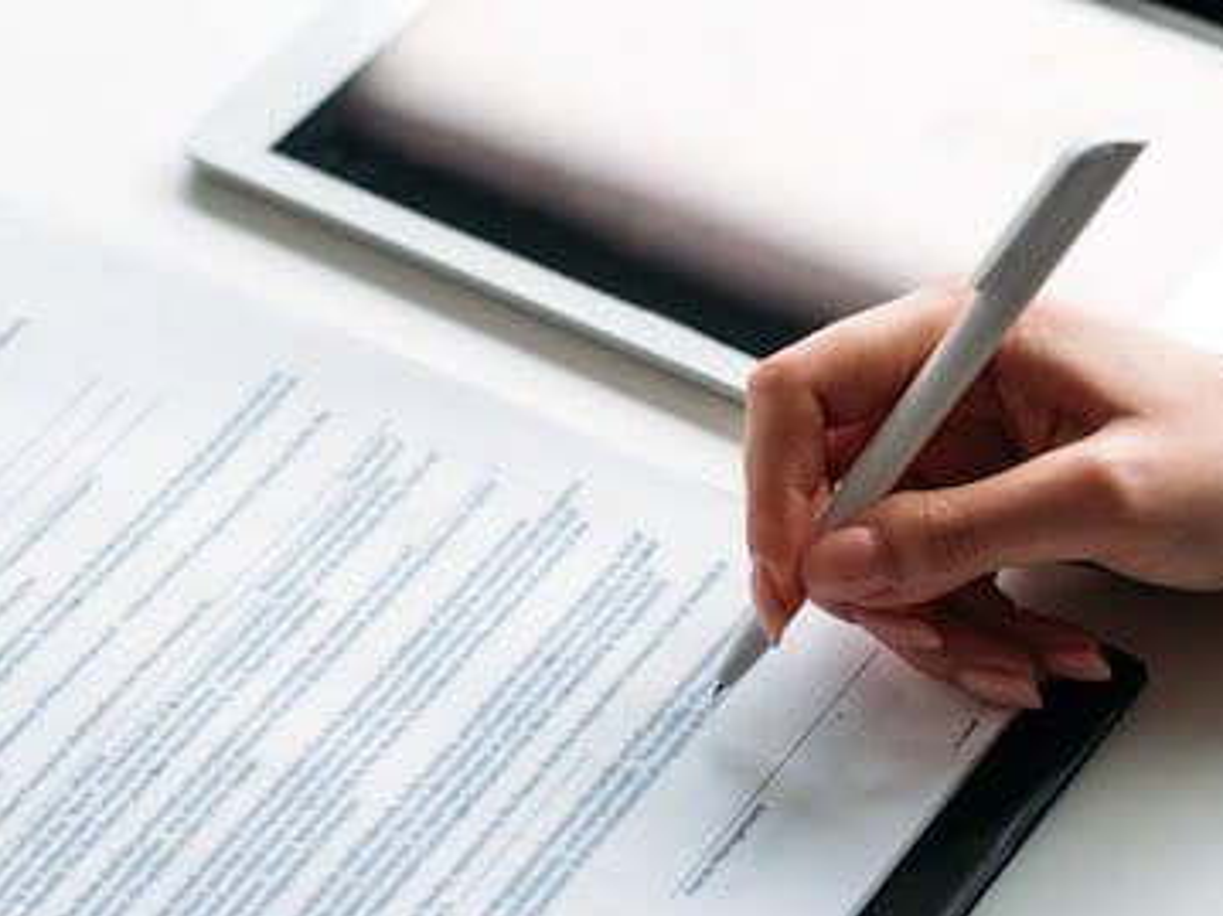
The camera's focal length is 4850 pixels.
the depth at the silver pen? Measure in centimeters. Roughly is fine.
I'd say 90 cm.
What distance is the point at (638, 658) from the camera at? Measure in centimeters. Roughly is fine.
About 94 cm.
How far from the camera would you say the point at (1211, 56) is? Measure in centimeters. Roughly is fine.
I'd estimate 107 cm.
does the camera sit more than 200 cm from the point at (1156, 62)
no
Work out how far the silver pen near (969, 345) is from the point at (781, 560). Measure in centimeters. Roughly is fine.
It comes to 6 cm.
